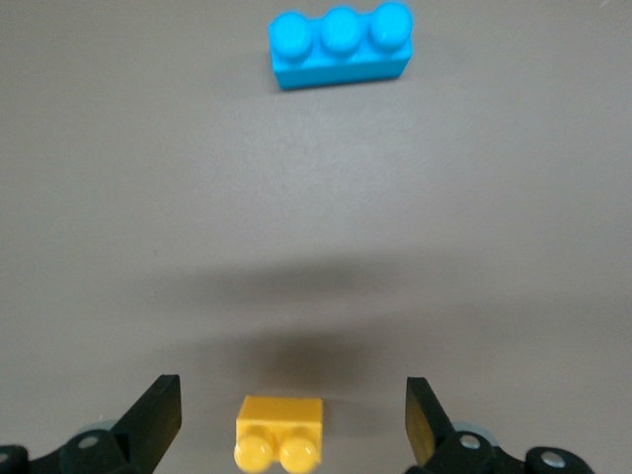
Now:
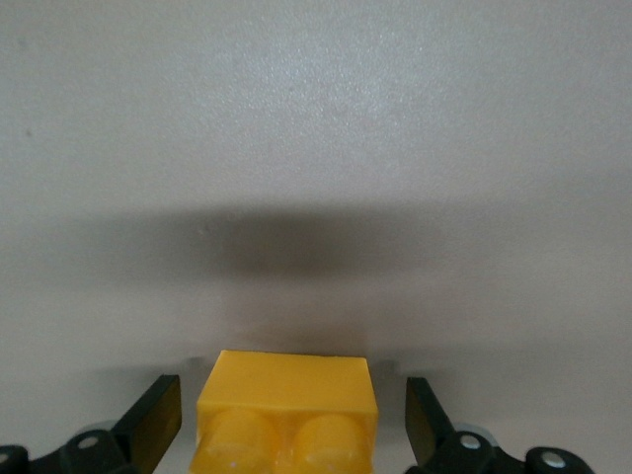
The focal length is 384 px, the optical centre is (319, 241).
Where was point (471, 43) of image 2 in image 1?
[363, 244]
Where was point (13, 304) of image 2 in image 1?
[141, 376]
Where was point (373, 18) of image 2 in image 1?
[316, 235]
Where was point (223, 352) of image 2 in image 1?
[247, 396]
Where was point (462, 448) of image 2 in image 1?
on the gripper
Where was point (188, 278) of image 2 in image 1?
[229, 361]
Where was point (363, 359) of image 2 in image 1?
[321, 401]
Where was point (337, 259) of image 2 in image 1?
[304, 348]
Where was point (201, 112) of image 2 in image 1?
[236, 280]
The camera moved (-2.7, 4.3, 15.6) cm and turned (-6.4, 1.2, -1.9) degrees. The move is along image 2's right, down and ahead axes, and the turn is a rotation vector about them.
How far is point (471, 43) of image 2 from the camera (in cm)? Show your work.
Same point in image 1: (363, 244)
Lens distortion: small
Without the rotation = (363, 244) rotated by (6.4, -1.2, 1.9) degrees = (356, 202)
Shift in y = 202 - 43 = 159 px
Pixels from centre = 202 - 241 = -39 px
Depth = (focal length * move down - pixels from centre * move ahead) / shift = (384 * 4.3 - (-39) * 15.6) / 159 = (1651.2 - (-608.4)) / 159 = 2259.6 / 159 = 14.2 cm
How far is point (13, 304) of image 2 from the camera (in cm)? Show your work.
Same point in image 1: (141, 376)
Lens distortion: small
Without the rotation = (141, 376) rotated by (6.4, -1.2, 1.9) degrees = (133, 325)
Shift in x = 133 - 13 = 120 px
Pixels from centre = 133 - 319 = -186 px
Depth = (focal length * move right - pixels from centre * move ahead) / shift = (384 * (-2.7) - (-186) * 15.6) / 120 = (-1036.8 - (-2901.6)) / 120 = 1864.8 / 120 = 15.5 cm
